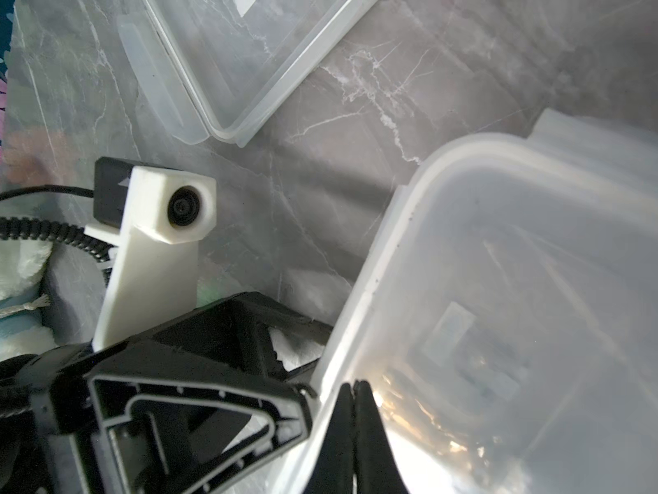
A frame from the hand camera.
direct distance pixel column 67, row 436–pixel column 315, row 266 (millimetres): 118
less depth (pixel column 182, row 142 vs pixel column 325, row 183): pixel column 325, row 183
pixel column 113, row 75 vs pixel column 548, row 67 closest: pixel column 548, row 67
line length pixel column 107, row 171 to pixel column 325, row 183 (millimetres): 105
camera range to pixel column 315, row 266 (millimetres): 172
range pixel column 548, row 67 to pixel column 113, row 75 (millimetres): 307
